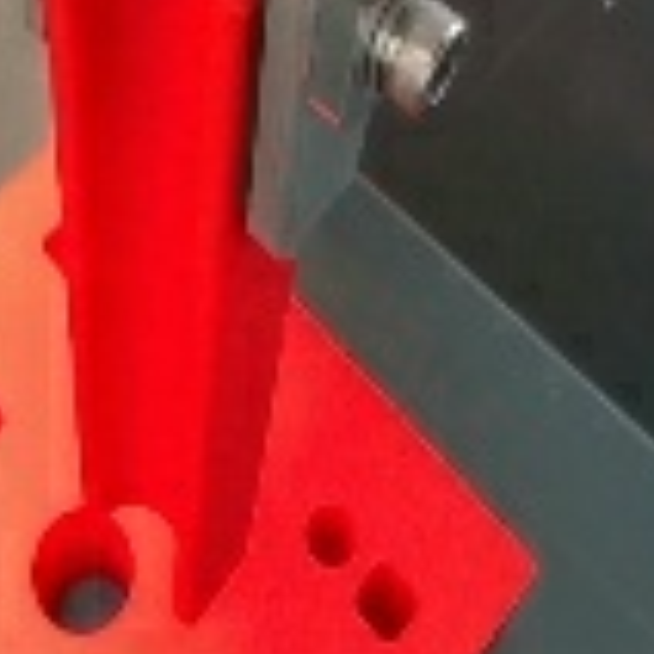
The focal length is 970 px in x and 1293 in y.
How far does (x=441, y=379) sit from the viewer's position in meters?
0.431

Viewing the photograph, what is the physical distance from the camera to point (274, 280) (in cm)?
16.0

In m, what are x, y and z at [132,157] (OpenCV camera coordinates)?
(-0.030, -0.020, 0.148)

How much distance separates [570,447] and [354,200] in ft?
0.408

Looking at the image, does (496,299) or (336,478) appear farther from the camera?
(496,299)

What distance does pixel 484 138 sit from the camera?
0.417 meters

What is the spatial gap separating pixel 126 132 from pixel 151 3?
0.063ft

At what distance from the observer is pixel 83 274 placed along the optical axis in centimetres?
16.5

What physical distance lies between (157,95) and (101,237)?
2.8 cm

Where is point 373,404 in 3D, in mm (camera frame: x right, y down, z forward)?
(15, 21, 365)

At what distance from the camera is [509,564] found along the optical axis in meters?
0.347

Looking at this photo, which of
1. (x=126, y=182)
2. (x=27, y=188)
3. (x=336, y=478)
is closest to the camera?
(x=126, y=182)

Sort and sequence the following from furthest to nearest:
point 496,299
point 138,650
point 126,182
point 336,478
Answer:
1. point 496,299
2. point 336,478
3. point 138,650
4. point 126,182

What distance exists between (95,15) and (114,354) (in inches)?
2.36

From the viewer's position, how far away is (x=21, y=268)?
1.206ft

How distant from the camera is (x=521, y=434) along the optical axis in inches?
16.73

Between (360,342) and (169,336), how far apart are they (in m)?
0.266

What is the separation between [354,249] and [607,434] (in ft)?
0.394

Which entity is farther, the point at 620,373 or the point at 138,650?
the point at 620,373

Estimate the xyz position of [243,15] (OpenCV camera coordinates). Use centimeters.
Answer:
(-1.0, -2.7, 11.1)

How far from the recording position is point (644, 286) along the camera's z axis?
0.400 m

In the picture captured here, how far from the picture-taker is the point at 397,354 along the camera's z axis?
432 mm

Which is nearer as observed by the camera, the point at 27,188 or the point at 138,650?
the point at 138,650
